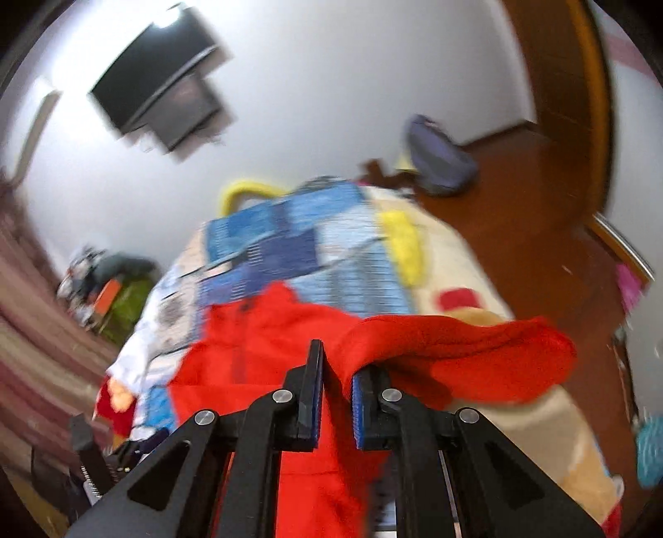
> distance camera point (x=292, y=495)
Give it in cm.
21.5
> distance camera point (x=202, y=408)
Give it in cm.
40.8
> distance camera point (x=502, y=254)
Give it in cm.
88.6
